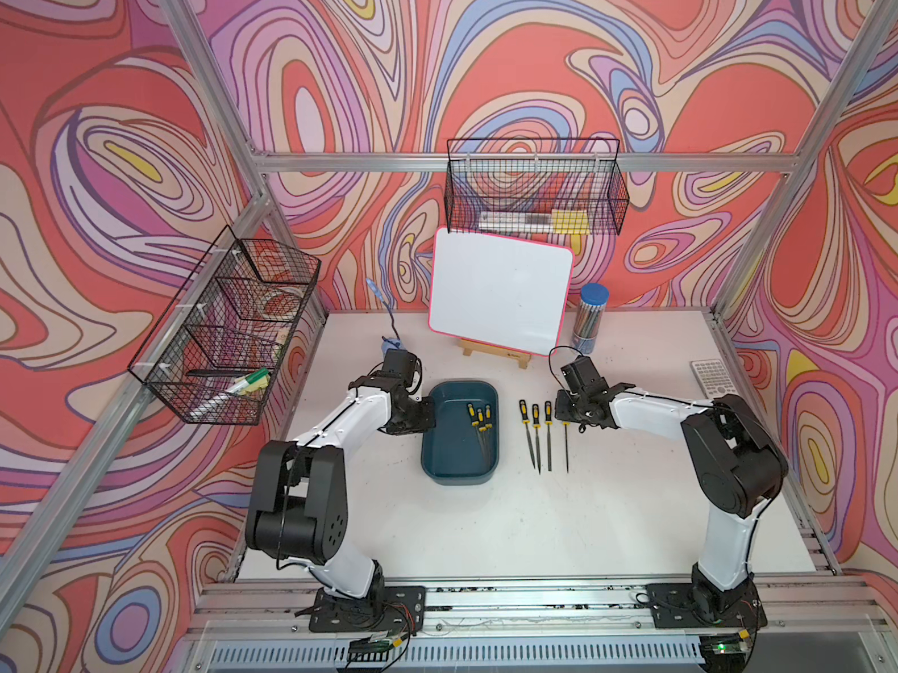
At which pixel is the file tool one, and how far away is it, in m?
(526, 421), 0.990 m
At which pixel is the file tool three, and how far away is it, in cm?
(547, 405), 101.2 cm
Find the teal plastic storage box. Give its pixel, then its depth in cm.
(454, 452), 92.2 cm
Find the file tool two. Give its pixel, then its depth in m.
(536, 413), 0.999 m
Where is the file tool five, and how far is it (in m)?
(487, 409), 1.001 m
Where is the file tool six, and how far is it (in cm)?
(475, 423), 98.4 cm
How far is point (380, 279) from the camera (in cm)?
118.3
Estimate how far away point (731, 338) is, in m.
1.213
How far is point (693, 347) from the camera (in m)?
1.143
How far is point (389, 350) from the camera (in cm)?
76.3
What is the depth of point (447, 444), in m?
0.944
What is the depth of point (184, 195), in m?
0.731
